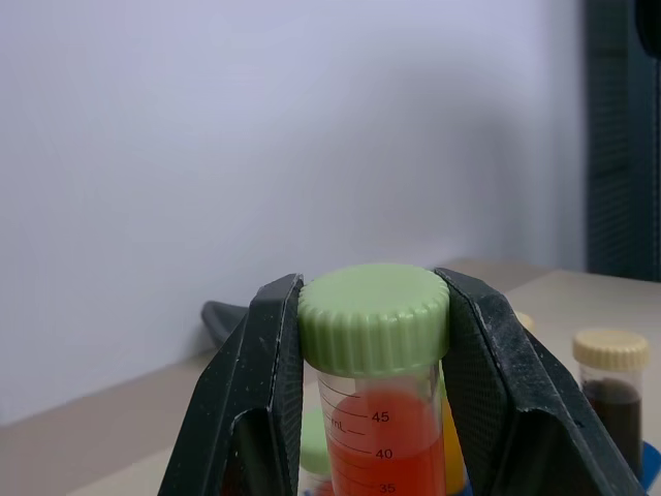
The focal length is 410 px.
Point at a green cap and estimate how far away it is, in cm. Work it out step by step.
Pixel: (373, 320)
Endpoints: (300, 323), (446, 317)
Apparent size = √((446 - 300)² + (323 - 317)²) = 146 px
True size ≈ 2.8 cm
Depth = focal length × true size / apparent size = 410 × 2.8 / 146 = 7.9 cm
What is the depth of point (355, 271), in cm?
9.9
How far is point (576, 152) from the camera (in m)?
1.028
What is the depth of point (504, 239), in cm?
91.9
